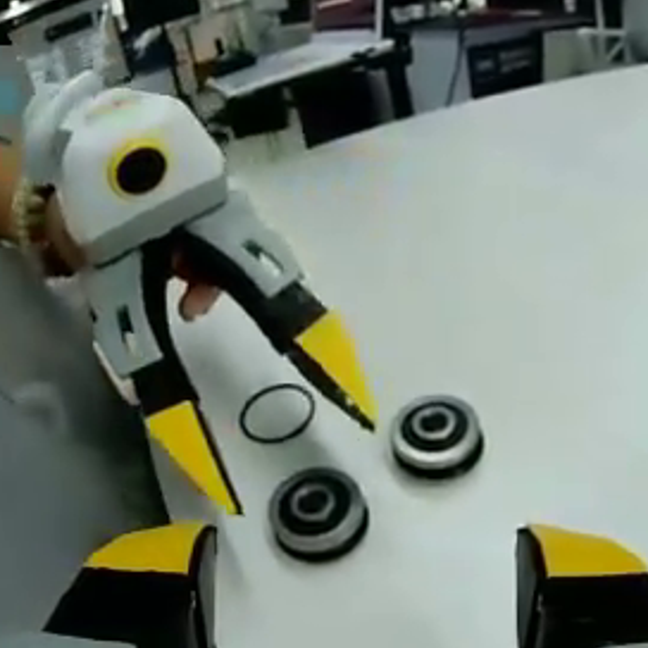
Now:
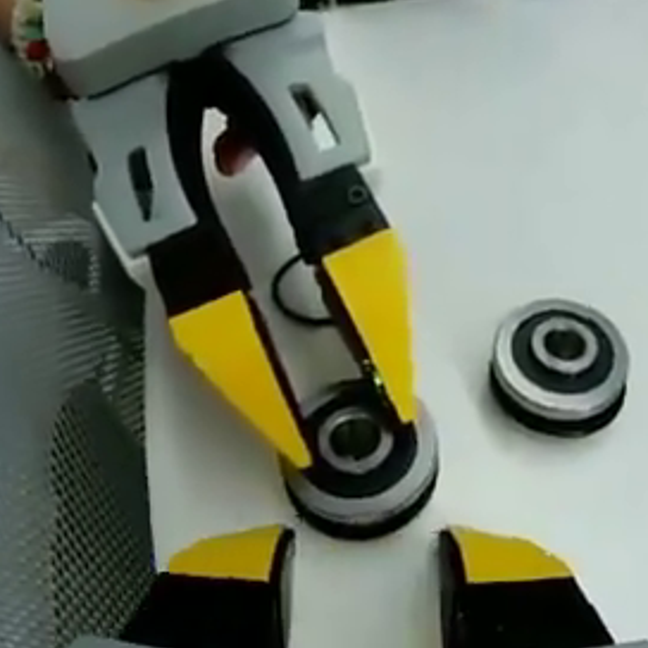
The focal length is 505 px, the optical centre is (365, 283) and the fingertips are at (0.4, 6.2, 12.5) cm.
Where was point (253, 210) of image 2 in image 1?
[203, 350]
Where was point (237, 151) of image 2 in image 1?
[203, 293]
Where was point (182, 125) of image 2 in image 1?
[152, 286]
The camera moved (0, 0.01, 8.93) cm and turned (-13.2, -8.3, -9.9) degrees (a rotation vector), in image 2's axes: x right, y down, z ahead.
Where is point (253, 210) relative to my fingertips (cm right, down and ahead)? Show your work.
In image 1: (203, 350)
Lens distortion: too large to triangulate
Estimated depth: about 23.8 cm
Right of the camera = (x - centre x) * depth / focal length = (253 - 365) * 23.8 / 505 = -5.3 cm
Down from the camera = (y - centre y) * depth / focal length = (210 - 283) * 23.8 / 505 = -3.4 cm
From the fingertips = (right, down, depth) - fingertips = (-5.3, -3.4, 23.8) - (0.4, 6.2, 12.5) = (-5.7, -9.6, 11.3) cm
Between the fingers? no
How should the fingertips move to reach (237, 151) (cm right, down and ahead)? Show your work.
In image 1: (203, 293)
Lens distortion: too large to triangulate
Estimated depth: about 19.5 cm
Right of the camera: about -5.2 cm
Down from the camera: about -5.4 cm
From the fingertips = (right, down, depth) - fingertips = (-5.2, -5.4, 19.5) - (0.4, 6.2, 12.5) = (-5.6, -11.6, 7.0) cm
Between the fingers? no
